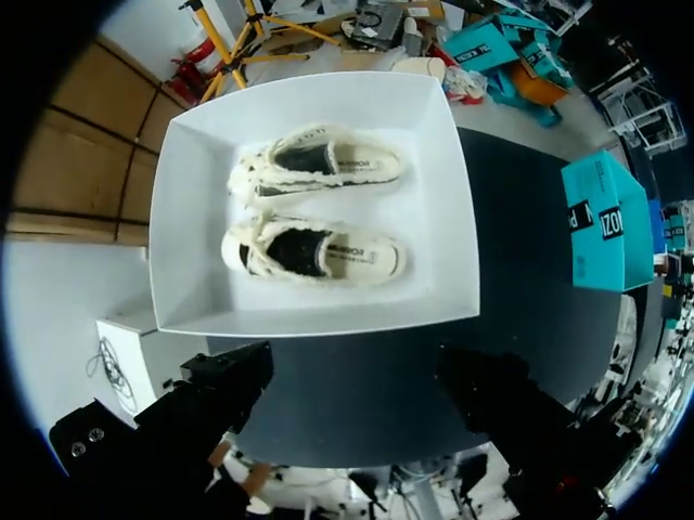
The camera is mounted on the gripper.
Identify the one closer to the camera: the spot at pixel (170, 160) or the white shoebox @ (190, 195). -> Checking the spot at pixel (170, 160) against the white shoebox @ (190, 195), the one with less depth is the spot at pixel (170, 160).
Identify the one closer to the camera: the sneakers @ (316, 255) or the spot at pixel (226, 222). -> Checking the sneakers @ (316, 255) against the spot at pixel (226, 222), the one with less depth is the sneakers @ (316, 255).
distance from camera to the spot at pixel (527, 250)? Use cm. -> Relative to the camera, the spot at pixel (527, 250) sits at a depth of 35 cm.
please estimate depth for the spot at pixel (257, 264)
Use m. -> Relative to the camera, the spot at pixel (257, 264) sits at a depth of 0.27 m.
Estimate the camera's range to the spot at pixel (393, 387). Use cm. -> The camera sees the spot at pixel (393, 387) at a depth of 35 cm.
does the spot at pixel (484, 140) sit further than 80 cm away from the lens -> No
